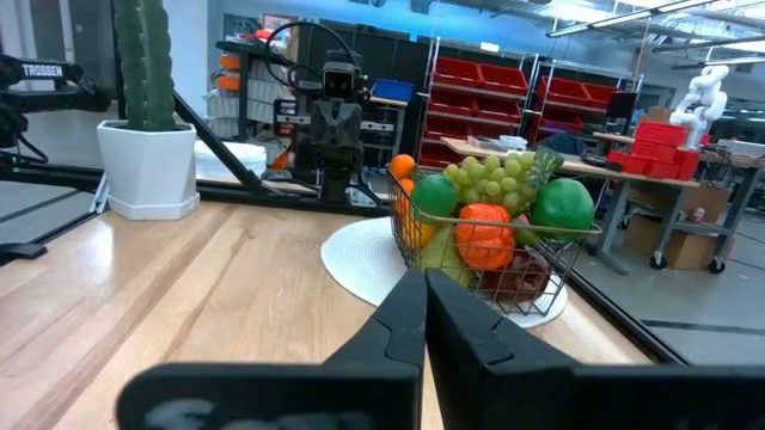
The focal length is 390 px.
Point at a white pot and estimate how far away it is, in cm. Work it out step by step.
Position in the image: (150, 163)
Edges: (148, 133), (148, 219)
Span in the image = 219 - 133 = 86 px
Physical span ≈ 13.3 cm
Depth = focal length · physical span / span in the image = 390 · 13.3 / 86 = 60.3 cm
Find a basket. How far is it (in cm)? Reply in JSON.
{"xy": [519, 287], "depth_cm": 46.1}
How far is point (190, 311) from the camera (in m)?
0.396
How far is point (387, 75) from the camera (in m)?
4.480
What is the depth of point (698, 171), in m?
3.056
